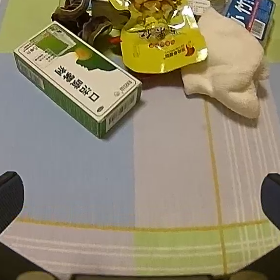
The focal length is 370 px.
Quick one: is the green carton at column 79, row 79 under 5cm wide?
Answer: no
depth from camera for the green carton at column 79, row 79
I need it in cm. No need to be exact.
Answer: 32cm
